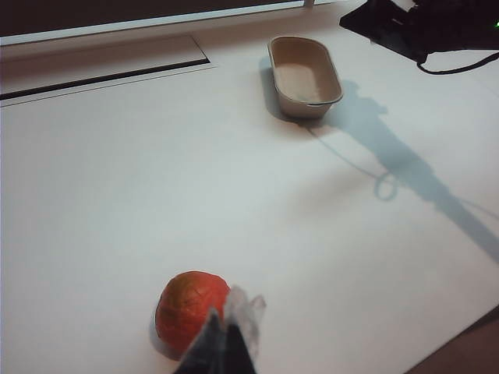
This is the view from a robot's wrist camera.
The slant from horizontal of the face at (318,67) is 65 degrees.
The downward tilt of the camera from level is 52 degrees.
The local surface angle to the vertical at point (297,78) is 89 degrees.
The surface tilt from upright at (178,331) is 28 degrees.
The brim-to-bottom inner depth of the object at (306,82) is 4.6 centimeters.
